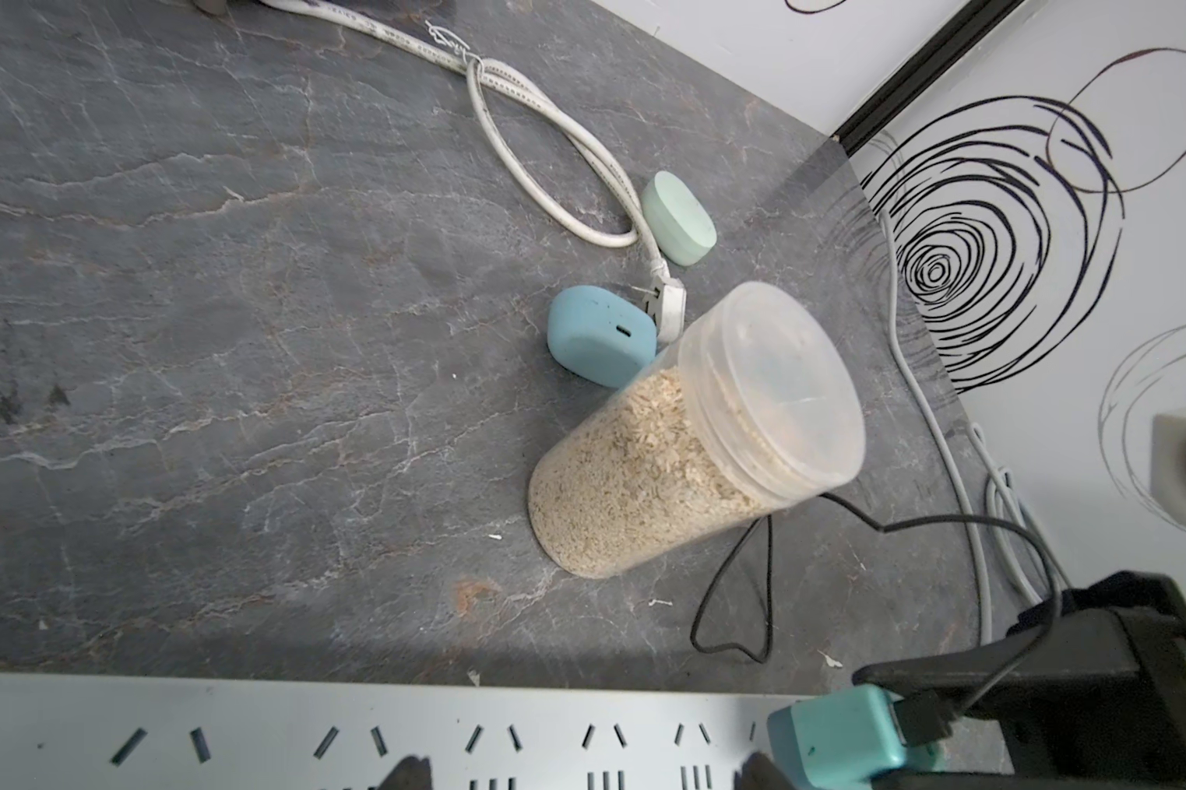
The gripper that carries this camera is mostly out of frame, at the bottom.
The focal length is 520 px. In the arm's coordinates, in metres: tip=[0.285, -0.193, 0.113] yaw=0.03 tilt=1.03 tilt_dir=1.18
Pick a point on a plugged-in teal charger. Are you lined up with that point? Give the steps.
Plugged-in teal charger: at (837, 741)
Where the gripper would land, going straight down: (403, 750)
Error right in the image ~ 0.145 m
Error up in the image ~ 0.002 m
Image right, in the arm's axes = (cos(yaw), sin(yaw)) = (cos(0.03), sin(0.03)) = (1.000, 0.030)
Image up, in the arm's axes = (-sin(yaw), cos(yaw)) = (-0.030, 1.000)
Move = error right * image right + error up * image up = 0.145 * (1.000, 0.030) + 0.002 * (-0.030, 1.000) = (0.145, 0.006) m
Goal = tip + move = (0.285, -0.193) + (0.145, 0.006) = (0.430, -0.187) m
Length of the move = sqrt(0.145**2 + 0.006**2) = 0.145 m
Lined up (within 0.02 m)? 0.145 >= 0.02, so no
